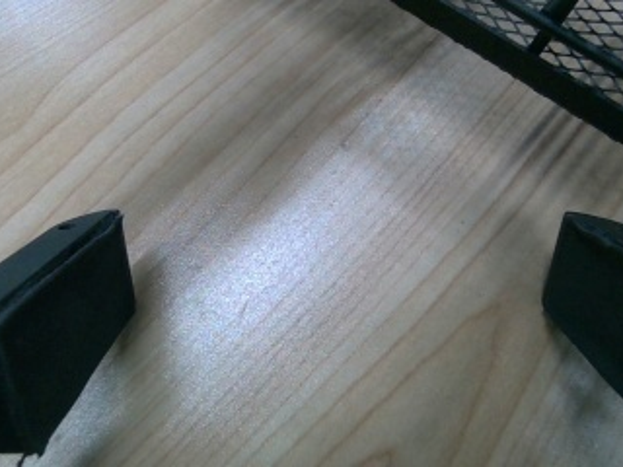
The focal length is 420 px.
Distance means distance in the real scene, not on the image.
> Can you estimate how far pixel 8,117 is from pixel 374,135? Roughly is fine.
0.12 m
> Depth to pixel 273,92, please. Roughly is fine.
0.14 m
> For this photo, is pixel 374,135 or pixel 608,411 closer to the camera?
pixel 608,411
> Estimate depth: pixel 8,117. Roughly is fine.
0.14 m
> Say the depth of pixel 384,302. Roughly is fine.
0.12 m
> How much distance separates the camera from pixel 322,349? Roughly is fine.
0.11 m
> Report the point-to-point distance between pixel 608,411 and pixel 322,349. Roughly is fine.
0.07 m
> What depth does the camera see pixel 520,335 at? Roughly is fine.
0.11 m
